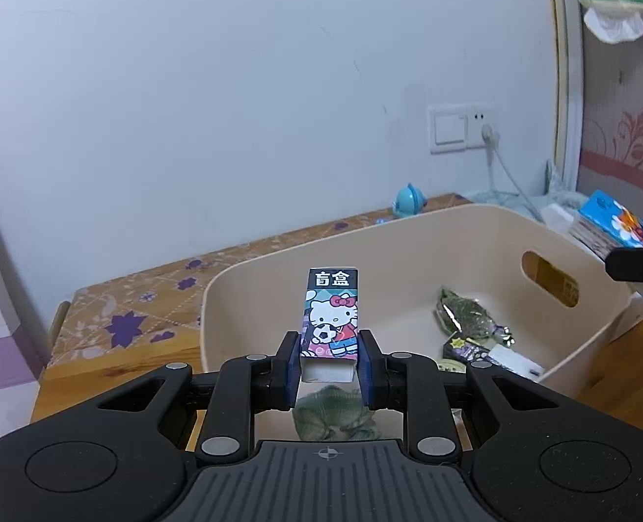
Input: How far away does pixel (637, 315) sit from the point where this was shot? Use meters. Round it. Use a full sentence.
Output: Pixel (637, 315) lies at roughly 0.29 m from the camera.
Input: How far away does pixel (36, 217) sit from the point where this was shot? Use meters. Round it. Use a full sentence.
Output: Pixel (36, 217) lies at roughly 0.46 m from the camera.
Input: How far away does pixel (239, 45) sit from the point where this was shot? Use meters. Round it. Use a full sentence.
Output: Pixel (239, 45) lies at roughly 0.46 m from the camera.
